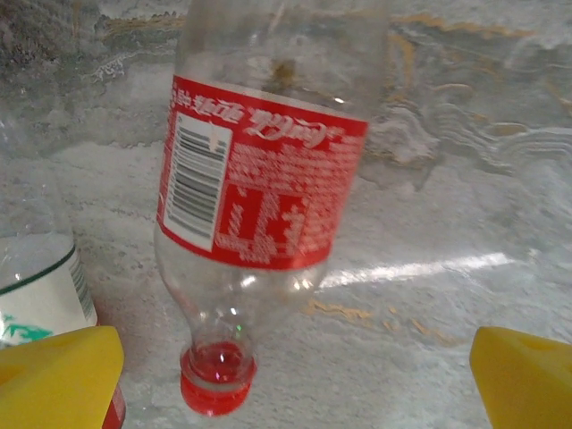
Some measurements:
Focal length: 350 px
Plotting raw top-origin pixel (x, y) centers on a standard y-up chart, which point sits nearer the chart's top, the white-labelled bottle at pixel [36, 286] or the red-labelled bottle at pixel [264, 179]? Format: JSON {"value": "the white-labelled bottle"}
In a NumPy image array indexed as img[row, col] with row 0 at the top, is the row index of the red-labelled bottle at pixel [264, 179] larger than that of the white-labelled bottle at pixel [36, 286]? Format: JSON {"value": "no"}
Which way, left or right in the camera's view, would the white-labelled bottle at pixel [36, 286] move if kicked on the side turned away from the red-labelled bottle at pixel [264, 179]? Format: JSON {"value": "right"}
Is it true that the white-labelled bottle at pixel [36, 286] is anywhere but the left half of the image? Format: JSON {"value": "no"}
